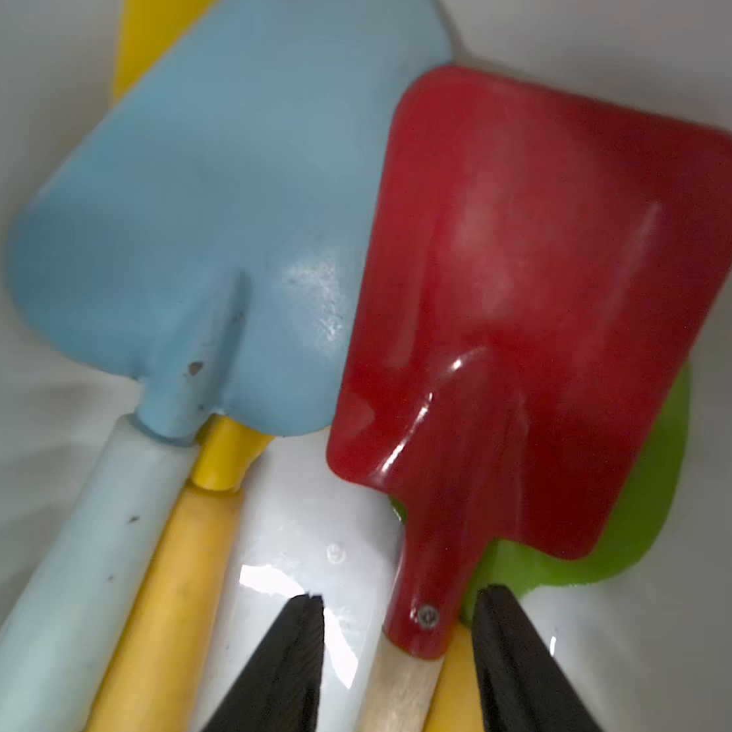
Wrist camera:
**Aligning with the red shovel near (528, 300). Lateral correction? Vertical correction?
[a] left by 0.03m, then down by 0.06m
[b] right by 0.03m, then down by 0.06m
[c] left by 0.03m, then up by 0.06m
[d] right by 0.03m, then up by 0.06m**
d

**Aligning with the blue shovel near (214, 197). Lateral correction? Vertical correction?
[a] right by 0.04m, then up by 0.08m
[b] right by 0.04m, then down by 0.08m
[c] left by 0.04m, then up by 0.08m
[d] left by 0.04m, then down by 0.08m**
c

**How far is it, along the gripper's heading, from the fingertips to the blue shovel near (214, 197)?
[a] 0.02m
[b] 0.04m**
b

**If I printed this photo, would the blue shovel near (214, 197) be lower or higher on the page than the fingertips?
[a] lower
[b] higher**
b

